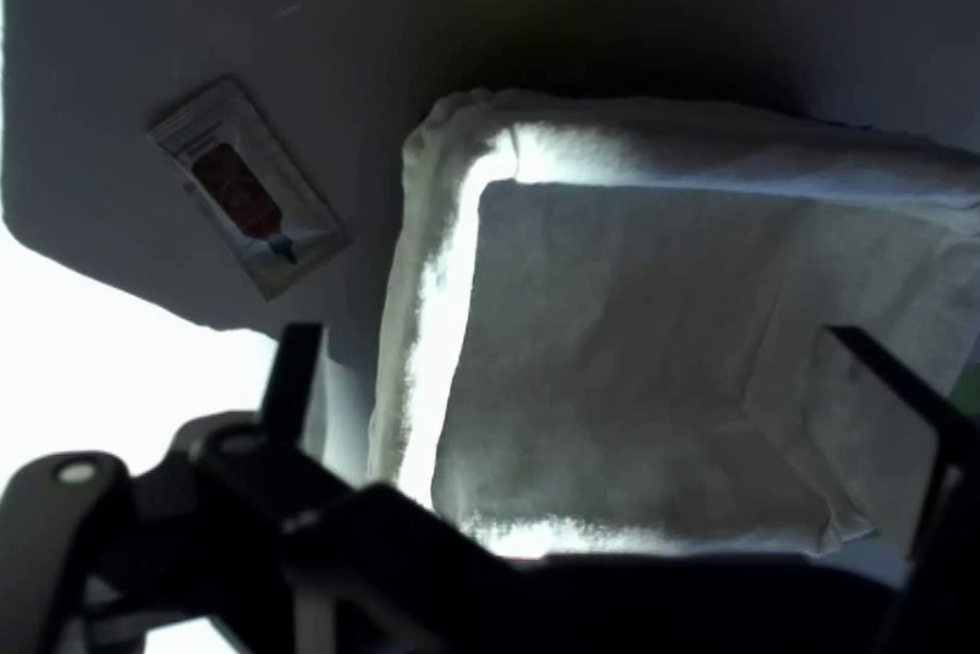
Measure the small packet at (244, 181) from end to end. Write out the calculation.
Real span ~ 7.4 cm
Edges: (187, 102), (310, 270)
Span in the image = sqrt((310 - 187)**2 + (270 - 102)**2) = 208 px
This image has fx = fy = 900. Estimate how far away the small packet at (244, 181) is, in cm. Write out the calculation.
Distance = focal length * real span / span in the image = 900 * 7.4 / 208 = 32.0 cm
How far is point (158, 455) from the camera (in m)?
0.358
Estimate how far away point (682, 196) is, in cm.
32.7
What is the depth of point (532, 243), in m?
0.325
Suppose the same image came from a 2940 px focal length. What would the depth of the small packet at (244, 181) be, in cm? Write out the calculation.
Distance = focal length * real span / span in the image = 2940 * 7.4 / 208 = 104.6 cm
